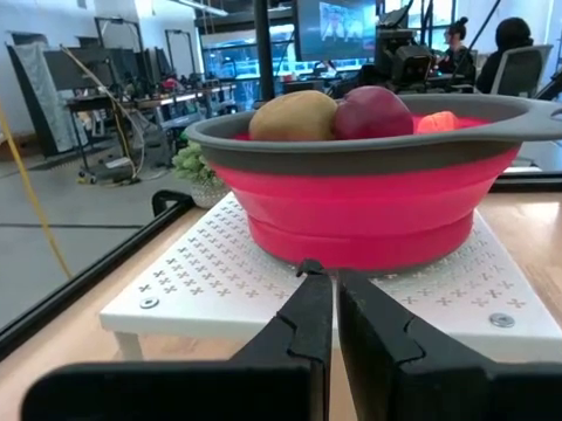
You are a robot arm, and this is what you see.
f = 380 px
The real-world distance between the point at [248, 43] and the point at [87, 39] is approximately 229 centimeters.
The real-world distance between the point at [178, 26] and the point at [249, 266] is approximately 619 centimeters.
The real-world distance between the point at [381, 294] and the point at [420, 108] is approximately 26 centimeters.
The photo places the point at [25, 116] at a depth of 561 centimeters.
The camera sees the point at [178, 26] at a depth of 560 centimeters.
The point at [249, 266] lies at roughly 24 centimeters from the camera.
